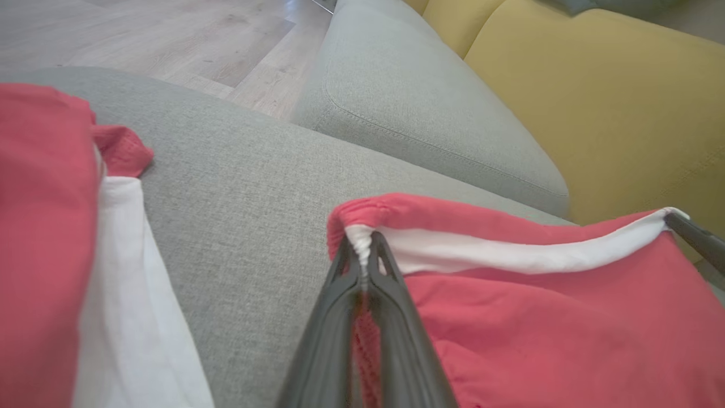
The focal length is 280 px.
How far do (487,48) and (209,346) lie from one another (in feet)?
4.545

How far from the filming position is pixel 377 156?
27.2 centimetres

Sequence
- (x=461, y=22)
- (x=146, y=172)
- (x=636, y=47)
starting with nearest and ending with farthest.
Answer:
(x=146, y=172)
(x=636, y=47)
(x=461, y=22)

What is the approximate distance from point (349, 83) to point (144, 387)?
0.465m

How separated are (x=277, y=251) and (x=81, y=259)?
7.9 centimetres

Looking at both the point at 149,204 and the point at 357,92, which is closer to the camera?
the point at 149,204

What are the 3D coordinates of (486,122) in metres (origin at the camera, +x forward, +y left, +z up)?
(0.536, -0.242, 0.183)

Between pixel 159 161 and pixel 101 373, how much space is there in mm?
119

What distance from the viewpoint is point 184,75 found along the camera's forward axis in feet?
3.016

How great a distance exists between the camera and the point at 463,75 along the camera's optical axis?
0.768 metres

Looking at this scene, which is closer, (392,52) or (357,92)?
(357,92)

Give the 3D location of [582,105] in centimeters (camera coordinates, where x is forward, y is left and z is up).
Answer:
(63.3, -51.8, 26.3)

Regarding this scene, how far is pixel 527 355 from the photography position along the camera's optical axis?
14.0 cm

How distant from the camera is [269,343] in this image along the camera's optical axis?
0.370ft

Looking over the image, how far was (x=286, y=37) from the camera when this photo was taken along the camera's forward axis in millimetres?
1587

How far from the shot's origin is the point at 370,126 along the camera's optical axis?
1.371 feet

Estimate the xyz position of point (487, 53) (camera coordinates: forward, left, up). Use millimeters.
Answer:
(1116, -511, 668)

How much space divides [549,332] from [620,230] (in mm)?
135

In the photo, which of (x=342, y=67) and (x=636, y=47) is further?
(x=636, y=47)

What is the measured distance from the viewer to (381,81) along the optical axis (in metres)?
0.482

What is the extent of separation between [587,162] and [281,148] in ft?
2.181

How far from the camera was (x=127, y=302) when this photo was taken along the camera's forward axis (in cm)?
10.1

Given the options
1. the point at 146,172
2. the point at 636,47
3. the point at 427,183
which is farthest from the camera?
the point at 636,47
